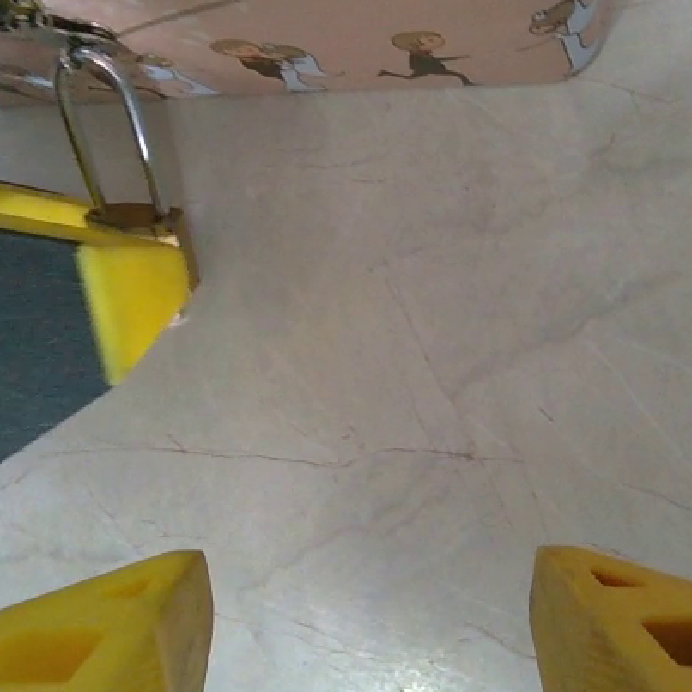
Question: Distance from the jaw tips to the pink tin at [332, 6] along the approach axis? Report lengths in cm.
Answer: Around 8.9 cm to go.

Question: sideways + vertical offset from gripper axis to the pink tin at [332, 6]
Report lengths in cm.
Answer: Shift 0.7 cm to the left and 7.2 cm up.

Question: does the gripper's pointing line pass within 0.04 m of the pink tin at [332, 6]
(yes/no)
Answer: no

